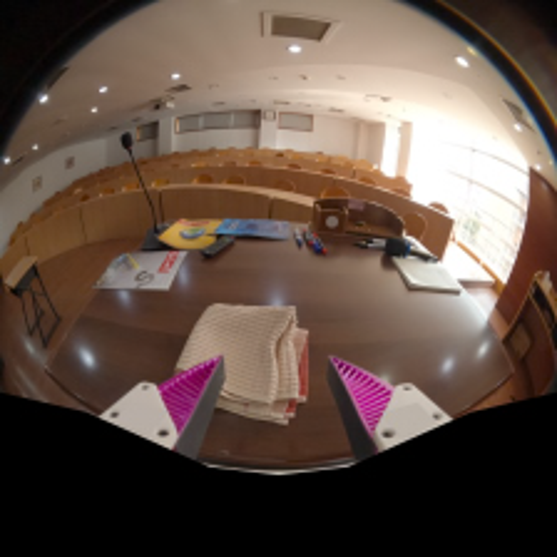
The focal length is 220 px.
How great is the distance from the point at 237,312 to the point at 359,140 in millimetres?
7683

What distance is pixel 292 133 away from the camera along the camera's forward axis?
578.1cm

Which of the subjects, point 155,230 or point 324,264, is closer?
point 324,264

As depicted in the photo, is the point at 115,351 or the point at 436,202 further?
the point at 436,202

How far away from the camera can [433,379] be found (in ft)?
1.014

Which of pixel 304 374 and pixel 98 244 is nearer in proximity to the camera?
pixel 304 374

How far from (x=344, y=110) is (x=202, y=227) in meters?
6.066

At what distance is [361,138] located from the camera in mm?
5778

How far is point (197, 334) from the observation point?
331mm

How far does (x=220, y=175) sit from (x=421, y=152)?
16.313 ft

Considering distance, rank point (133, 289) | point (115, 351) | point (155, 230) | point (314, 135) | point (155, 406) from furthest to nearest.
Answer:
point (314, 135) > point (155, 230) > point (133, 289) > point (115, 351) > point (155, 406)

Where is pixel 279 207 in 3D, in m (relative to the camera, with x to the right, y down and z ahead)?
(0.008, -0.672, 2.017)

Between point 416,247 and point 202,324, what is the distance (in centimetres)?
89.2

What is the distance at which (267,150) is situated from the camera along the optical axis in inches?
195.67

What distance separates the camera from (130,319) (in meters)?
0.397

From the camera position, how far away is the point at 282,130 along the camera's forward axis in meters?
5.728

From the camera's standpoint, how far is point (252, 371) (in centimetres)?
30.7

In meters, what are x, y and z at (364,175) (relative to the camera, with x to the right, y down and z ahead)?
(1.684, -2.022, 3.723)

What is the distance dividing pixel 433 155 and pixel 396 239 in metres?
5.403

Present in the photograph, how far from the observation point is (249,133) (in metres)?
5.765

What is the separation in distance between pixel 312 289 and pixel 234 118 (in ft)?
23.726

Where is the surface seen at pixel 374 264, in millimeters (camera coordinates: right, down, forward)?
(314, -43, 671)

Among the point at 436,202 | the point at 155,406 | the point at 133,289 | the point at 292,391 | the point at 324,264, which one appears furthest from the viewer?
the point at 436,202
